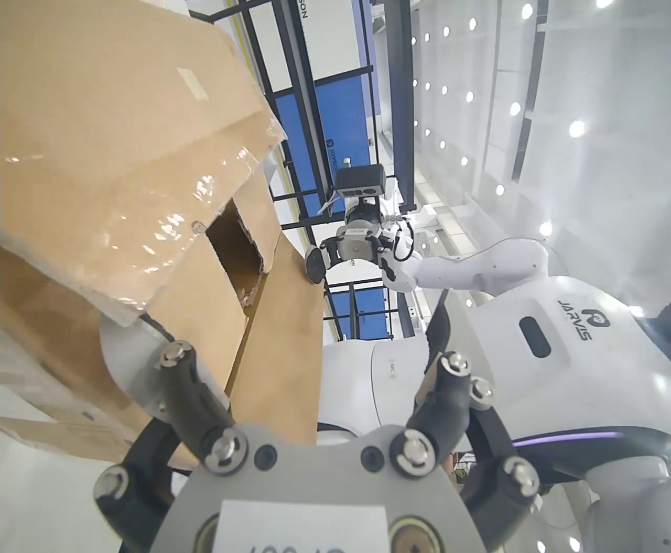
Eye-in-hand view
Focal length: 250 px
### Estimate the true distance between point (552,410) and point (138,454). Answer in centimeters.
43.3 cm

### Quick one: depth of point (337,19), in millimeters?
Looks like 2091 mm.

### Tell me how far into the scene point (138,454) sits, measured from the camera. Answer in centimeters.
Roughly 7.3 cm.

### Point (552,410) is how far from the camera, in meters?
0.298 m or so.

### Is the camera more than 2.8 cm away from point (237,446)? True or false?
True

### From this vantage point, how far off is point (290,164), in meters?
About 3.012 m.

